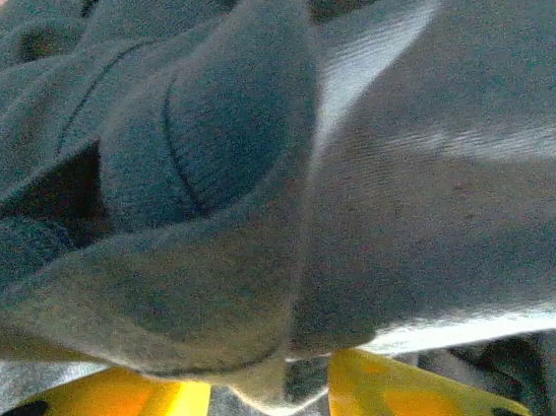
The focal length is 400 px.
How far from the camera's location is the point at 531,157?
7.2 cm

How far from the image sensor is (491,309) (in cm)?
7.5

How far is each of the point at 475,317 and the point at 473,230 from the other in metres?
0.02

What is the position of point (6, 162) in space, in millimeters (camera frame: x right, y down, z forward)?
(-60, -10, 85)

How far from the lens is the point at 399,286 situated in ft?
0.25

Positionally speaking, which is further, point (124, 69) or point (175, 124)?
point (124, 69)

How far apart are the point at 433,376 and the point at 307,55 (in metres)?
0.06

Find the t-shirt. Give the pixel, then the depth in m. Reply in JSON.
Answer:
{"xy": [243, 130], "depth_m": 0.063}

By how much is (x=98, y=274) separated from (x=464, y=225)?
64 mm

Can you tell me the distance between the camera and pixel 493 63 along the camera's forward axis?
71 millimetres

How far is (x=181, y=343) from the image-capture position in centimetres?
6.5

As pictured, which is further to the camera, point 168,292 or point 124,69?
point 124,69

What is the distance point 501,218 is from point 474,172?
10mm

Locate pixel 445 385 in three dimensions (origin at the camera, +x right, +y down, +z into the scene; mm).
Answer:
(30, 32, 70)

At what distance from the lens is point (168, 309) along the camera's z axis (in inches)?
2.44

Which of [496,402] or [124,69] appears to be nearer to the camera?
[496,402]

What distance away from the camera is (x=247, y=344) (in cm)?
7.0

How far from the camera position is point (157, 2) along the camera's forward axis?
4.34 inches
